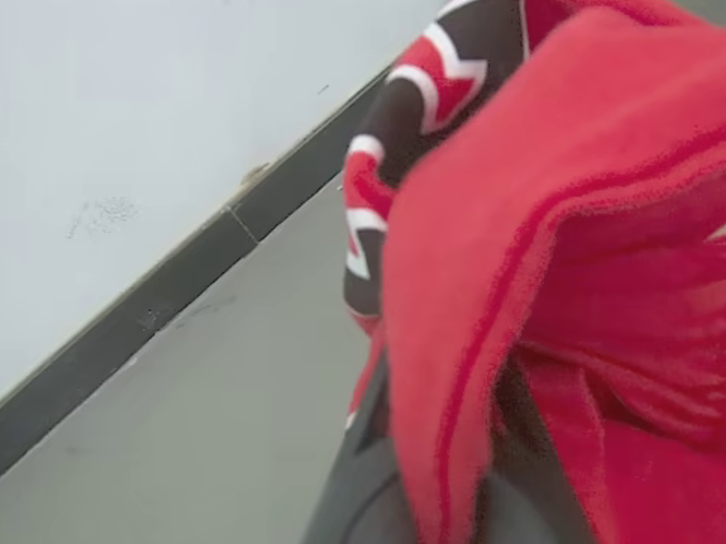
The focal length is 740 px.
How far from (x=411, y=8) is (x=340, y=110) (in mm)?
104

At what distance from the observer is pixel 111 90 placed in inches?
20.58

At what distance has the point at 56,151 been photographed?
1.717 ft

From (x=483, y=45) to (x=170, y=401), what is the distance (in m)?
0.50

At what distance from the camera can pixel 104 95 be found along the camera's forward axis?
0.52 meters

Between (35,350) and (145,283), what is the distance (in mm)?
93

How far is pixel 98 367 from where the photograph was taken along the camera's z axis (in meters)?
0.60

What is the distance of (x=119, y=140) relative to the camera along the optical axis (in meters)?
0.54

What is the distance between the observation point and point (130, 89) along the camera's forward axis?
52.9cm

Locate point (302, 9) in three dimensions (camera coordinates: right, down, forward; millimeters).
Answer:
(-44, -199, 565)

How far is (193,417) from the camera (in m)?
0.54

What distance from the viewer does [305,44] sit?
580mm

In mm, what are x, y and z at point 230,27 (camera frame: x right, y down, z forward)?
(-93, -177, 544)

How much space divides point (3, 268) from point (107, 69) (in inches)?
6.20

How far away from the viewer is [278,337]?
1.816 feet

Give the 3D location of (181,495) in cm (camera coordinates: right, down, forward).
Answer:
(-12.1, 15.1, 50.4)
